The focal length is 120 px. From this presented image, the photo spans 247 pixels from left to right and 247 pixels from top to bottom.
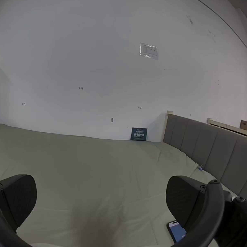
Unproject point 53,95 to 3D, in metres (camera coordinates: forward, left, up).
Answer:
(0.977, 0.673, 0.272)

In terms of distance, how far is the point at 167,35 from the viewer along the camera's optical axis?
1.099 m

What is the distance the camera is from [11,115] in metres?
0.887

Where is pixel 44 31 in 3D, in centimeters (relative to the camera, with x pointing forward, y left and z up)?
(77.8, 80.6, 101.2)

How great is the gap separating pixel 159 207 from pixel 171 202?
1.365 ft

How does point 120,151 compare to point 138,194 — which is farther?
point 120,151

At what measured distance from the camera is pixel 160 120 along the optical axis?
1.285 meters

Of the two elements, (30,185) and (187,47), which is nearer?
(30,185)

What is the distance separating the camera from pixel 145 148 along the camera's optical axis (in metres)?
0.973

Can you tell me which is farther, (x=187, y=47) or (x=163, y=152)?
(x=187, y=47)

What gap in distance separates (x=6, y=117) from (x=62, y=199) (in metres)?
1.292

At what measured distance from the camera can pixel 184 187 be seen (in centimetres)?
7.0

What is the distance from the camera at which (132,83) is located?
1.132 metres

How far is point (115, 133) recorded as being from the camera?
3.922 feet

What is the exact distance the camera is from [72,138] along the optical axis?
3.163 ft

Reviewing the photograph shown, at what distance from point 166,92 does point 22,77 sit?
159.5cm

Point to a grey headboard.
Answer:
(221,153)

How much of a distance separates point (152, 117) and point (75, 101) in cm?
82.5
